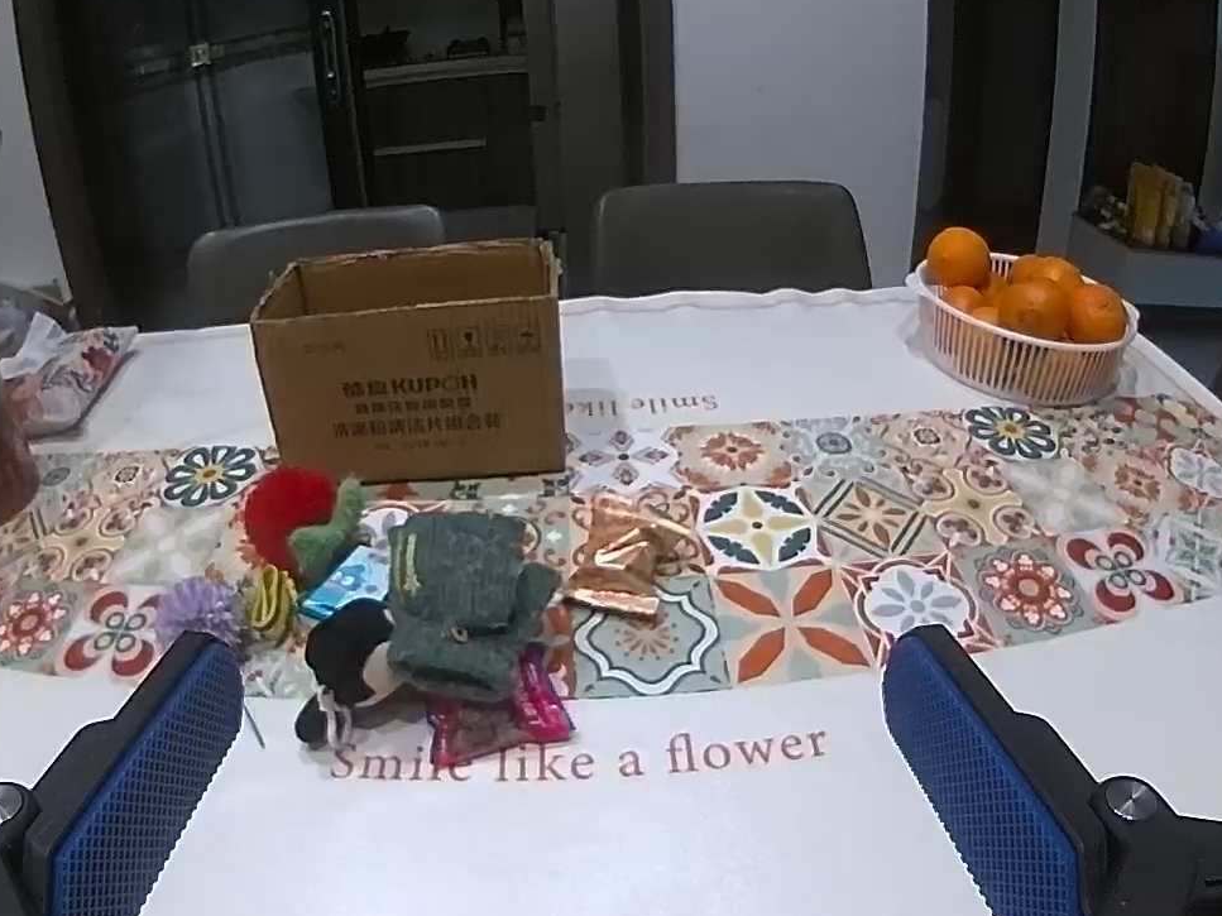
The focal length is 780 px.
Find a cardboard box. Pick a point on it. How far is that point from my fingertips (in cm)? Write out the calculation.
Where the fingertips would meet: at (566, 623), depth ≈ 12.9 cm
Cardboard box: at (397, 363), depth ≈ 55.9 cm
Forward = object depth - fingertip depth = 55.9 - 12.9 = 43.0 cm
Right of the fingertips ≈ -12.0 cm
Down from the fingertips ≈ -7.0 cm
Straight-line distance = √(forward² + right² + down²) = √(43.0² + (-12.0)² + (-7.0)²) = 45.2 cm
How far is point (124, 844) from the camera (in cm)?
7.4
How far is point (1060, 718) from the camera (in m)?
0.367
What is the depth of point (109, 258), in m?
1.846
